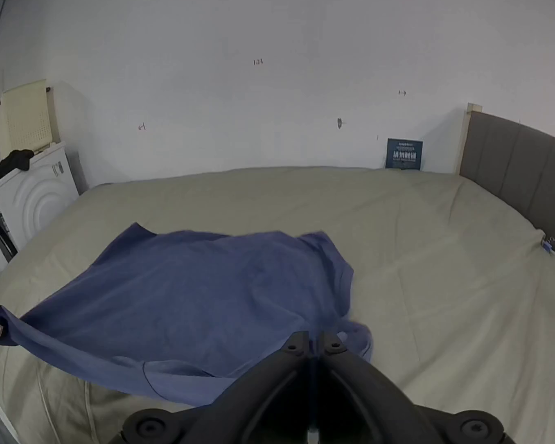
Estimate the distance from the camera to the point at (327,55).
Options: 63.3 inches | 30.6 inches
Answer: 30.6 inches
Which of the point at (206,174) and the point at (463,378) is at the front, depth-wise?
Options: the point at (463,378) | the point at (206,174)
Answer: the point at (463,378)
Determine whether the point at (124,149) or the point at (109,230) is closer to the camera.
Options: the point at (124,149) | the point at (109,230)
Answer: the point at (109,230)
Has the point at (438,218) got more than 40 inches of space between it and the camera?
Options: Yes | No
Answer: No
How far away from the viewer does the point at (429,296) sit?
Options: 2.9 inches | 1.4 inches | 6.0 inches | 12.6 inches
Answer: 12.6 inches
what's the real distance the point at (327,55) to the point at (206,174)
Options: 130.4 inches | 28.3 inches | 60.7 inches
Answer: 28.3 inches
